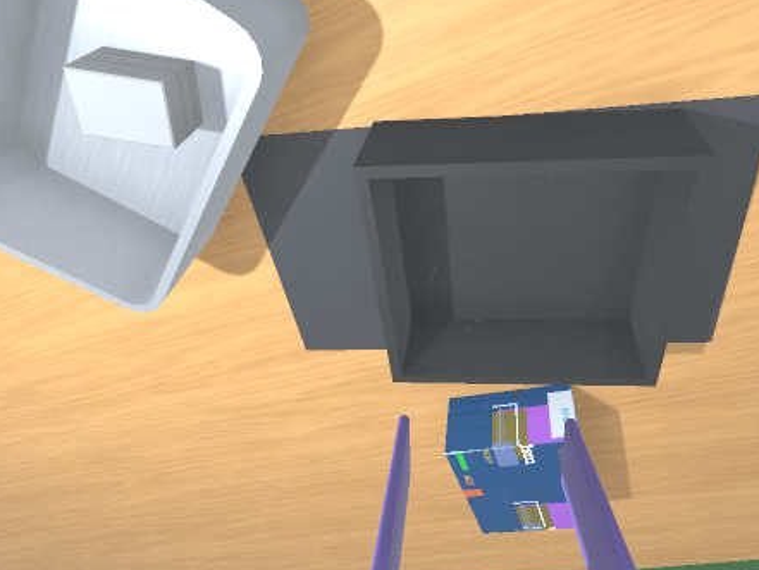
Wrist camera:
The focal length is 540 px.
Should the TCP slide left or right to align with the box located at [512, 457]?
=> right
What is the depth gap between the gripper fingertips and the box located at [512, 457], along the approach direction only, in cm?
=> about 29.0 centimetres
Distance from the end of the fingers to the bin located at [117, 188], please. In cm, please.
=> about 38.9 centimetres
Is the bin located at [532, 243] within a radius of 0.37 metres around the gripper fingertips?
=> yes
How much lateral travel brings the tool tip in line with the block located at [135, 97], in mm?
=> left: 200 millimetres
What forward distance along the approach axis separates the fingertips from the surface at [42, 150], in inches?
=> about 10.6 inches
